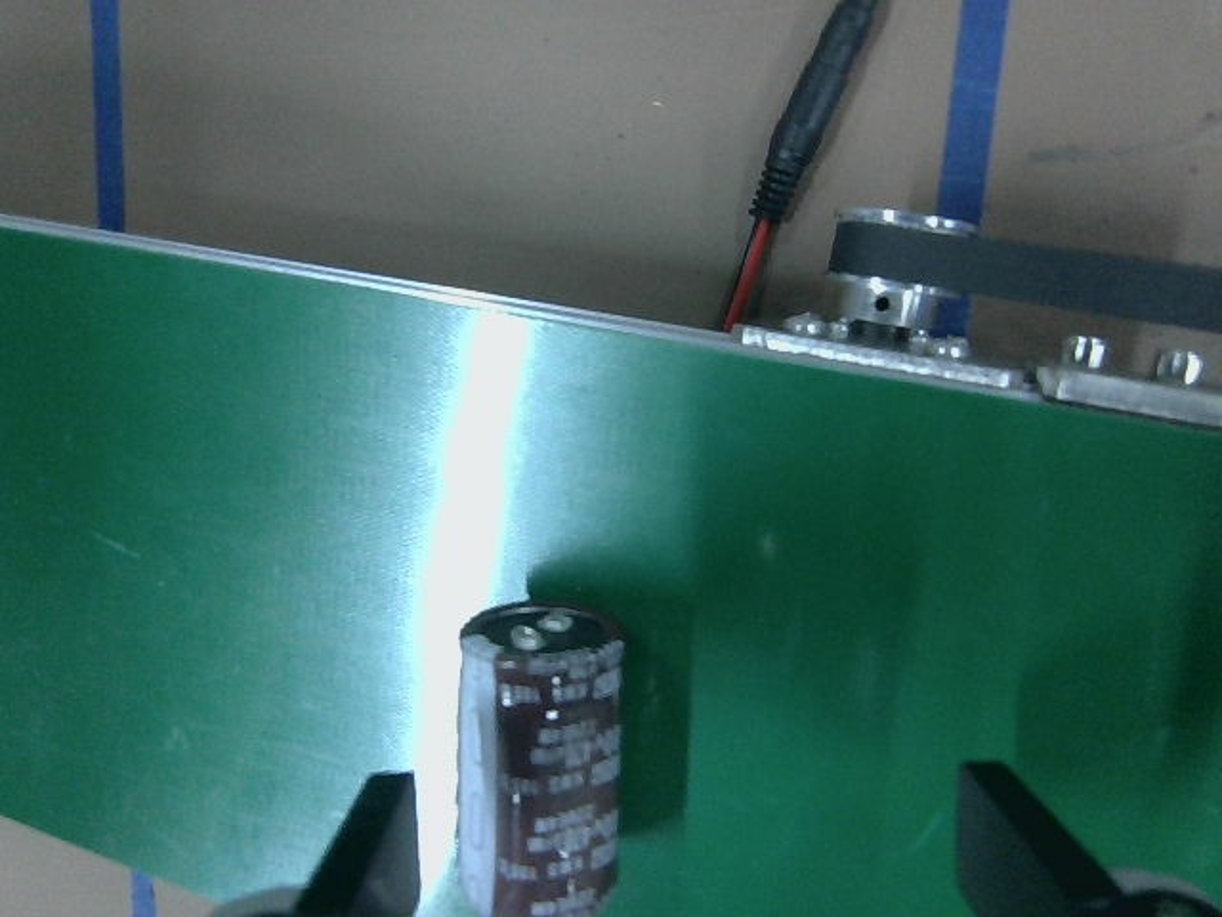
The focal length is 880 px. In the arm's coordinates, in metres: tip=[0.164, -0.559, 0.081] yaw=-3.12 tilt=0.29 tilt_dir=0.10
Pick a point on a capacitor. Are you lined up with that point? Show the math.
Capacitor: pixel (541, 663)
Spot straight below the gripper: (695, 755)
Error right in the picture ≈ -0.019 m
Error up in the picture ≈ 0.026 m
Picture right, in the arm's axes = (cos(yaw), sin(yaw)) = (cos(-3.12), sin(-3.12)) = (-1.000, -0.022)
Picture up, in the arm's axes = (-sin(yaw), cos(yaw)) = (0.022, -1.000)
Move = error right · picture right + error up · picture up = -0.019 · (-1.000, -0.022) + 0.026 · (0.022, -1.000) = (0.020, -0.026) m
Target = tip + move = (0.164, -0.559) + (0.020, -0.026) = (0.184, -0.585) m
Distance to move = √(0.020² + (-0.026)²) = 0.033 m
Lined up (within 0.02 m)? 0.033 ≥ 0.02, so no
